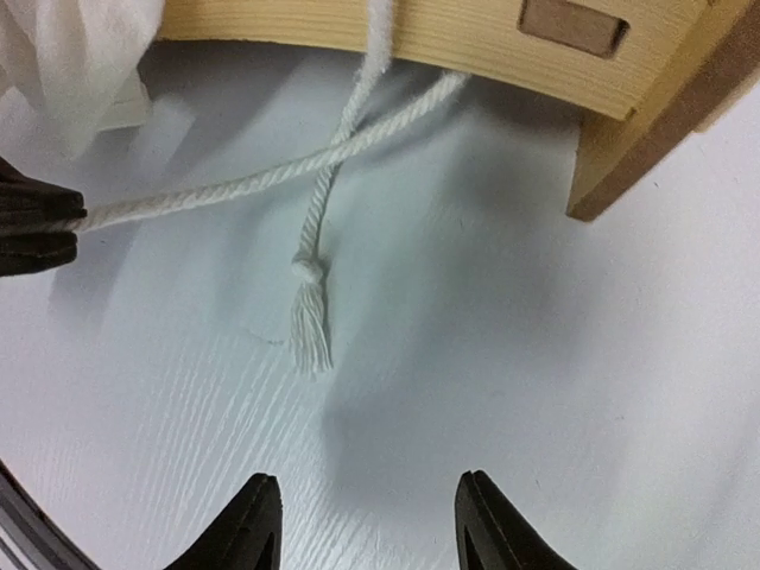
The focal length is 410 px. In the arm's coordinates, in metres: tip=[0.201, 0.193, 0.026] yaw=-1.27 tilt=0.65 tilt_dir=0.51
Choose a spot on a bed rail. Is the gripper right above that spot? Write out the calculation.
Bed rail: at (451, 36)
Where the gripper would land: (385, 460)
Offset right in the image ≈ 0.025 m
Offset up in the image ≈ 0.105 m
Image right, in the arm's axes = (cos(yaw), sin(yaw)) = (cos(-1.27), sin(-1.27)) = (0.296, -0.955)
Image up, in the arm's axes = (-sin(yaw), cos(yaw)) = (0.955, 0.296)
Move = offset right × image right + offset up × image up = 0.025 × (0.296, -0.955) + 0.105 × (0.955, 0.296) = (0.108, 0.007) m
Target = tip + move = (0.201, 0.193) + (0.108, 0.007) = (0.309, 0.200) m
Distance to move = √(0.108² + 0.007²) = 0.108 m
Lined up (within 0.02 m)? 0.108 ≥ 0.02, so no
